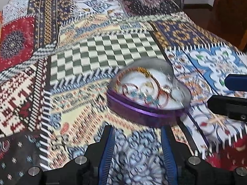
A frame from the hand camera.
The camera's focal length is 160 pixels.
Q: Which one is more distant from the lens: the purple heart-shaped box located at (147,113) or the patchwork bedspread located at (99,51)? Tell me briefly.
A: the patchwork bedspread
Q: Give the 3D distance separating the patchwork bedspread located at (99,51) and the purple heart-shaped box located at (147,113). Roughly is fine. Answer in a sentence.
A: They're about 16 cm apart.
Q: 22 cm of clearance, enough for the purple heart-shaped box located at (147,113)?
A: Yes.
